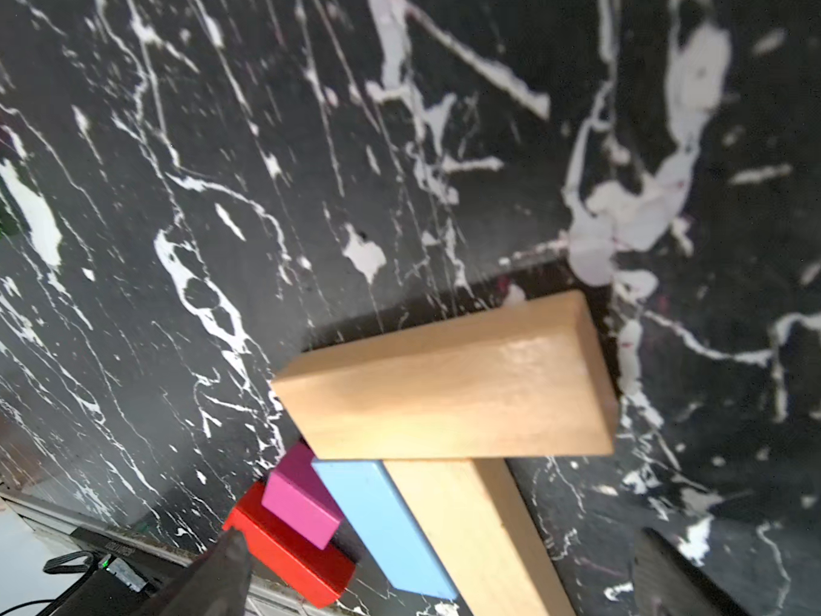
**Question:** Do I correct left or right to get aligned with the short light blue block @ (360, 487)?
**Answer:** Left

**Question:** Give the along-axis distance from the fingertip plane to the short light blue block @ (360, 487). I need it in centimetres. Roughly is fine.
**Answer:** 3 cm

